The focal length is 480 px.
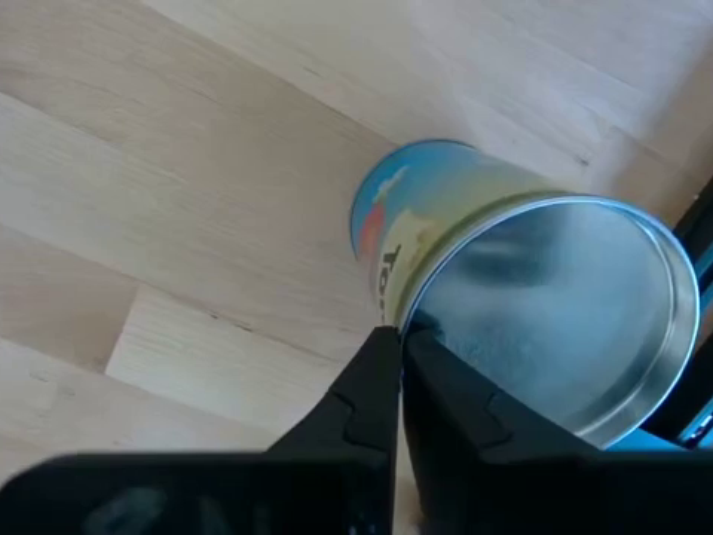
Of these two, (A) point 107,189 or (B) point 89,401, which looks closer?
(A) point 107,189

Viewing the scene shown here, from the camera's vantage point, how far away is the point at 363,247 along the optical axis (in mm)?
161

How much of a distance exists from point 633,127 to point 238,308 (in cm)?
17.2

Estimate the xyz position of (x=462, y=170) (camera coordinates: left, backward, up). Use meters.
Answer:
(-0.030, -0.134, 0.027)

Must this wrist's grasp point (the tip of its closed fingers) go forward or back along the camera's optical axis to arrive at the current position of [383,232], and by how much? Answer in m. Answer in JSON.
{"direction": "forward", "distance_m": 0.026}

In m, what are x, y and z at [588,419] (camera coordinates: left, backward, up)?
(-0.061, -0.126, -0.040)

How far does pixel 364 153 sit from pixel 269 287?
6.6 centimetres

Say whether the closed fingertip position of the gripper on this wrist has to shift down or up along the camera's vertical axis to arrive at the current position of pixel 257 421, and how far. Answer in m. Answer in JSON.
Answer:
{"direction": "down", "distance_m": 0.052}

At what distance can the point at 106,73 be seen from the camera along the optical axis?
0.162 meters

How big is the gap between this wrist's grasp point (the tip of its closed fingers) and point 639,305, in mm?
61

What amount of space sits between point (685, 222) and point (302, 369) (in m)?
0.174

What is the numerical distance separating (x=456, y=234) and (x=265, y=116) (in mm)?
101

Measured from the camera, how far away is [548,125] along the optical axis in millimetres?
181

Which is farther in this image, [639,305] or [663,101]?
[663,101]

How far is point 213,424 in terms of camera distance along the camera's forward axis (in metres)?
0.219

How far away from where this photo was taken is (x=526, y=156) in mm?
185

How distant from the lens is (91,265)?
0.613 ft

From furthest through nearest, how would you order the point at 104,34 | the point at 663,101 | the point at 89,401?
the point at 89,401 > the point at 663,101 > the point at 104,34

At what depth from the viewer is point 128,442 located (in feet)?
0.719

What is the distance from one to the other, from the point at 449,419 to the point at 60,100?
16.8 centimetres

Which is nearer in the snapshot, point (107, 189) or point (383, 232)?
point (383, 232)

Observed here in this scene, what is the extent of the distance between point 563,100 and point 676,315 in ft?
0.316

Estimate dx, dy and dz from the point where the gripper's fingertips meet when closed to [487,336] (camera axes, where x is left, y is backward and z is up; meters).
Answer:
(-0.022, -0.014, 0.000)

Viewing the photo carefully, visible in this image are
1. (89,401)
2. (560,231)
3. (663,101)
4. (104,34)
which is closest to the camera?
(560,231)

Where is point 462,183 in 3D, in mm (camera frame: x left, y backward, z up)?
(-27, -122, 21)

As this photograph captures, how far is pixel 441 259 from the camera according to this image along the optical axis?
9.8 centimetres

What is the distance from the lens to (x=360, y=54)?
0.167 m
